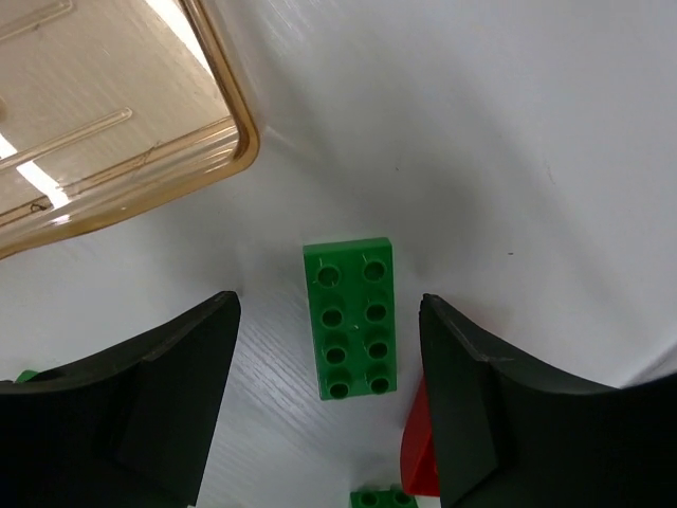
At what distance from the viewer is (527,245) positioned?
0.529 feet

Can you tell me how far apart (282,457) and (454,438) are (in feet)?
0.381

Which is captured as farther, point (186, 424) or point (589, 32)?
point (589, 32)

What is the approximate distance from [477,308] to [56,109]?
165 mm

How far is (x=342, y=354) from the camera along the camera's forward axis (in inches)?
6.23

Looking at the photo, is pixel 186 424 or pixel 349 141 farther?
pixel 349 141

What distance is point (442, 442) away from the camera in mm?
107

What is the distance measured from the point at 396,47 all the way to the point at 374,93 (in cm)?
1.5

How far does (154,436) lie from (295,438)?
105 millimetres

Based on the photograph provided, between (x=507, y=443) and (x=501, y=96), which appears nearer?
(x=507, y=443)

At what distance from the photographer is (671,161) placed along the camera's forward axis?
0.155m

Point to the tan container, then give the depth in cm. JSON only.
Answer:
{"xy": [239, 135], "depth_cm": 13.7}

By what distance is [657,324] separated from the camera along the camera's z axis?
0.181m

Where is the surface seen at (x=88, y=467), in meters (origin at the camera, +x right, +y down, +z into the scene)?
(-0.042, 0.035, 0.069)

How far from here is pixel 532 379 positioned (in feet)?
0.237

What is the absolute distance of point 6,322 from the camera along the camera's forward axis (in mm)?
151

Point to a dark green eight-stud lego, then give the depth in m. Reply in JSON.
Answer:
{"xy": [350, 318], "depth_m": 0.153}

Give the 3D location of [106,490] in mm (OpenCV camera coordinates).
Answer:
(-43, 43, 76)

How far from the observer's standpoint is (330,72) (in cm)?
13.3
